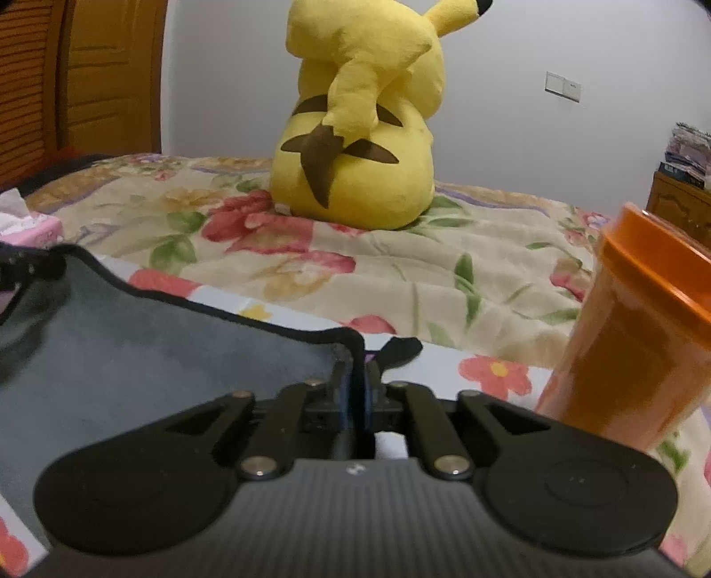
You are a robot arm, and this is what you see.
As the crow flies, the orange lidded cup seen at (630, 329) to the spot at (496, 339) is 18.8 centimetres.
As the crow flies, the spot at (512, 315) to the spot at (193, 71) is 180.4 centimetres.
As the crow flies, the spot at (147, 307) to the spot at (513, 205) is 61.3 centimetres.
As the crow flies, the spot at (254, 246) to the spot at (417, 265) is 18.6 centimetres.
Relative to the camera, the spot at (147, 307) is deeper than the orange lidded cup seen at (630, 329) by 11.5 centimetres.
